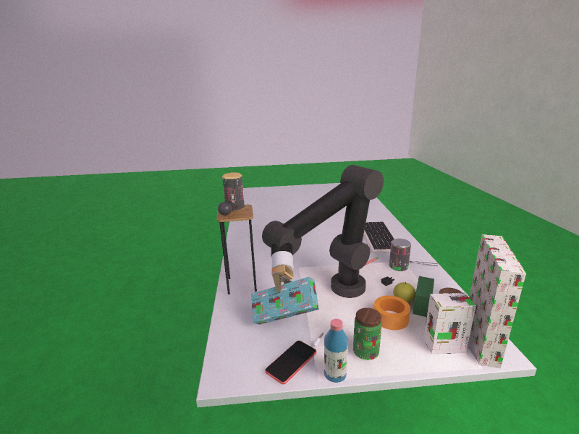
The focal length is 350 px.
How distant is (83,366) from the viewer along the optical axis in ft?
5.86

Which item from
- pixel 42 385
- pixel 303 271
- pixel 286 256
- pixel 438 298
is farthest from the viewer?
pixel 42 385

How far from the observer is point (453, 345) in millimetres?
960

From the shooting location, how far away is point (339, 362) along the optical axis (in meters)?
0.87

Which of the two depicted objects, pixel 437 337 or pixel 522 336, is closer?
pixel 437 337

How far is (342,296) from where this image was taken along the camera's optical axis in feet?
4.02

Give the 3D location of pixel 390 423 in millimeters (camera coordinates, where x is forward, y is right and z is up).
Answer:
(1451, 417, -853)

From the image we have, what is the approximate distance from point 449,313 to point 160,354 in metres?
1.51

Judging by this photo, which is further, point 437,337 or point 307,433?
point 307,433

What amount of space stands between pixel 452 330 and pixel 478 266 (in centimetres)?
20.0

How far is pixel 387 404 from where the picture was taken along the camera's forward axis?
5.025 ft

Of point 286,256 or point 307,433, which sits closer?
point 286,256

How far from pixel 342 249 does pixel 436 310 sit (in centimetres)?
35.3

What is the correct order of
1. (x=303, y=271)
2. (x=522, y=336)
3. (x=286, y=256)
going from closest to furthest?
(x=286, y=256) < (x=303, y=271) < (x=522, y=336)

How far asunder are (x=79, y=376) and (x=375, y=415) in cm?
141.8

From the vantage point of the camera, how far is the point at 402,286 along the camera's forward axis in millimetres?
1161

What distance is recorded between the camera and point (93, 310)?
2206 millimetres

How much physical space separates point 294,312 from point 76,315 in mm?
1795

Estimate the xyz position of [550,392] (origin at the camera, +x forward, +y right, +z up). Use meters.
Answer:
(1.564, 1.162, -0.781)

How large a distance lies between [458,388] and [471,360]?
0.81m

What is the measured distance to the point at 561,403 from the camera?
1.51 meters

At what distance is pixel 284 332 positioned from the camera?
107.2 centimetres

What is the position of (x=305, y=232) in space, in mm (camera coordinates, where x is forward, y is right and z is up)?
(1167, 52, -52)
